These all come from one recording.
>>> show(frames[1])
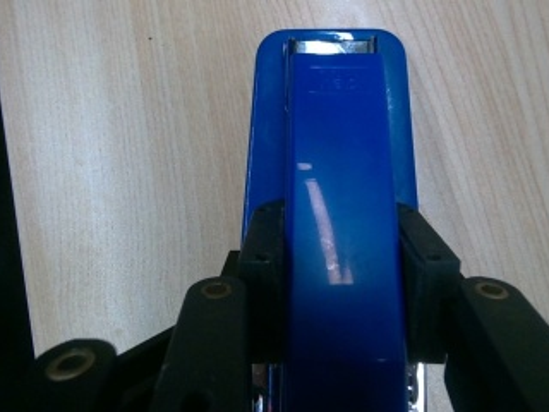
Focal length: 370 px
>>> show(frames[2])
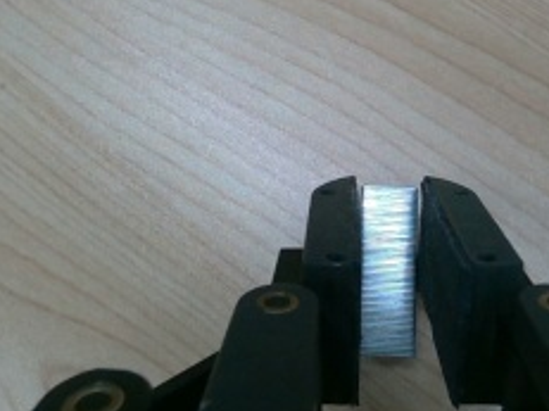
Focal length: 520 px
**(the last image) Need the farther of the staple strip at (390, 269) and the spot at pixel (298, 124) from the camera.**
The spot at pixel (298, 124)

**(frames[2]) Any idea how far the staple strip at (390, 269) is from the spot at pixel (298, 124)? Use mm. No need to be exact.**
50 millimetres

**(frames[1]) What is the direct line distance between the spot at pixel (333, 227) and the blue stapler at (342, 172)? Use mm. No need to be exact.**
13 millimetres

